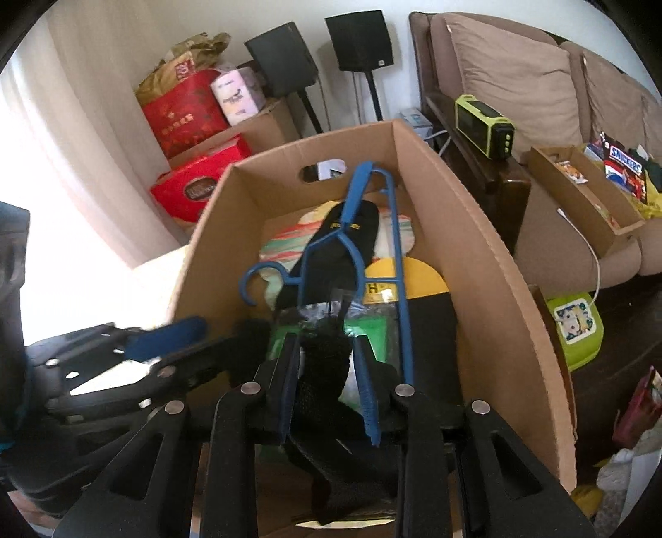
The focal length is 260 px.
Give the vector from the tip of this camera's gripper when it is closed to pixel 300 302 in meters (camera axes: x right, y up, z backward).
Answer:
(-0.024, 0.011, -0.111)

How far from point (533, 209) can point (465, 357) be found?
555mm

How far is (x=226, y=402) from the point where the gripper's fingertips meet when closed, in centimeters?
6.8

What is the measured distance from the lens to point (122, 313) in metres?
0.394

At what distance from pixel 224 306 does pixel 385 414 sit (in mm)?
206

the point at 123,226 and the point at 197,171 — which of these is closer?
the point at 123,226

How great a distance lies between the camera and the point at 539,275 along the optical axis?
405 mm

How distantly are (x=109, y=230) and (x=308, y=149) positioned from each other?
535 millimetres

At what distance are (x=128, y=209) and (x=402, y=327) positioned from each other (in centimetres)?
67.6

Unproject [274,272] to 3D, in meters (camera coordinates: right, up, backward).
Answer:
(-0.060, 0.004, -0.308)

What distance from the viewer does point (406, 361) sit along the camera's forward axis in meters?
0.194

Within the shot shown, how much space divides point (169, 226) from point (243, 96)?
0.438 m

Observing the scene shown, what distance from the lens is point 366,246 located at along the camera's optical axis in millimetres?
285

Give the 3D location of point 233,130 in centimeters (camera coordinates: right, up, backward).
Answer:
(-25.4, 40.3, -59.8)

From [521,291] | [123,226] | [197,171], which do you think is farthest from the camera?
[197,171]

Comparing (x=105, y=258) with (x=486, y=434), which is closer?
(x=486, y=434)

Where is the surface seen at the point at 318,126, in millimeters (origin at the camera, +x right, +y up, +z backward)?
(-20, 517, -783)

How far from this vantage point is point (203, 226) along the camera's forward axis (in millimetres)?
231

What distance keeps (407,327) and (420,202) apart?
0.477ft

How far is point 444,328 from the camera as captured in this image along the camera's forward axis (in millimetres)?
210

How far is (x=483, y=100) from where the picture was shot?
505 millimetres

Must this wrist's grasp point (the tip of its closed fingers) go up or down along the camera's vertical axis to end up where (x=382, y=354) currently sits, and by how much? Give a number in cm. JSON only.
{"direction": "down", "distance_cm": 2.0}

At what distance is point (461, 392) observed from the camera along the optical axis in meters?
0.175

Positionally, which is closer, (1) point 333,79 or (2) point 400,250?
(2) point 400,250

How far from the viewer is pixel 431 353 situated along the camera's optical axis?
0.200m

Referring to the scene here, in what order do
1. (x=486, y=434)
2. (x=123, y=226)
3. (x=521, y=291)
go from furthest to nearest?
(x=123, y=226) → (x=521, y=291) → (x=486, y=434)

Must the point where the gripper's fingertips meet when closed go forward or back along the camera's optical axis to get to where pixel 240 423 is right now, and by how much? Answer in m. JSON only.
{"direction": "back", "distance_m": 0.067}
